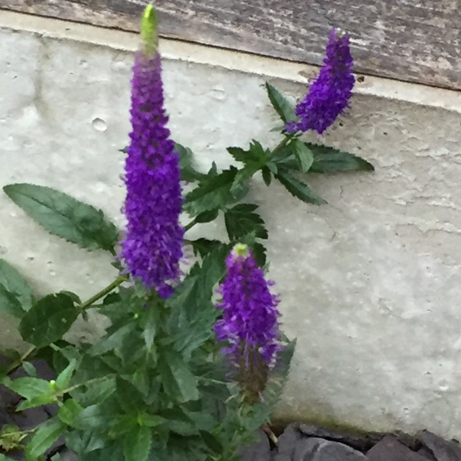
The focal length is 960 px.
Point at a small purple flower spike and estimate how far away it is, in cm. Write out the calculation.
Pixel: (248, 322)
Edges: (240, 243), (256, 399)
Apparent size = √((256 - 240)² + (399 - 243)²) = 157 px
Actual size ≈ 6.0 cm
Distance from the camera = focal length · actual size / apparent size = 960 · 6.0 / 157 = 36.7 cm
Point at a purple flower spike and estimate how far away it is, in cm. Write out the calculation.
Pixel: (151, 177)
Edges: (146, 10), (161, 295)
Apparent size = √((161 - 146)² + (295 - 10)²) = 285 px
Actual size ≈ 10.5 cm
Distance from the camera = focal length · actual size / apparent size = 960 · 10.5 / 285 = 35.4 cm
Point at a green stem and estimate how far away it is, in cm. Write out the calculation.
Pixel: (104, 292)
Edges: (80, 308), (127, 275)
Apparent size = √((127 - 80)² + (308 - 275)²) = 57 px
Actual size ≈ 3.0 cm
Distance from the camera = focal length · actual size / apparent size = 960 · 3.0 / 57 = 50.5 cm
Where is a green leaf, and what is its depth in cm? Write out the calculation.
Pixel: (64, 216)
Edges: (5, 185), (116, 242)
Apparent size = √((116 - 5)² + (242 - 185)²) = 125 px
Actual size ≈ 6.5 cm
Distance from the camera = focal length · actual size / apparent size = 960 · 6.5 / 125 = 49.9 cm
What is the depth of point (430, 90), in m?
0.459
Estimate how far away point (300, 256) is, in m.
0.517
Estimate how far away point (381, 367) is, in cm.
54.7
